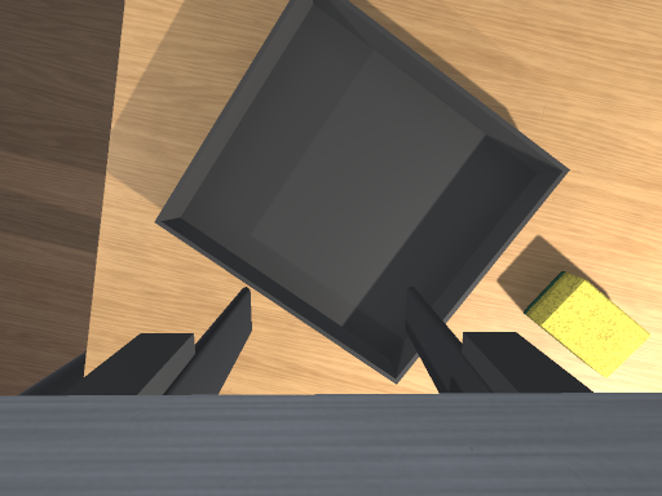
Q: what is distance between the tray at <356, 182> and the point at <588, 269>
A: 11.4 in
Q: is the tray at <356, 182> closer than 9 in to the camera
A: No
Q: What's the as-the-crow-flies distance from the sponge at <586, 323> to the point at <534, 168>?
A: 7.0 in
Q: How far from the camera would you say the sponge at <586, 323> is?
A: 15.1 in
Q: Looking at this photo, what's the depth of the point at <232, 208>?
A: 16.1 in
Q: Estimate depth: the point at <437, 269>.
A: 16.3 in
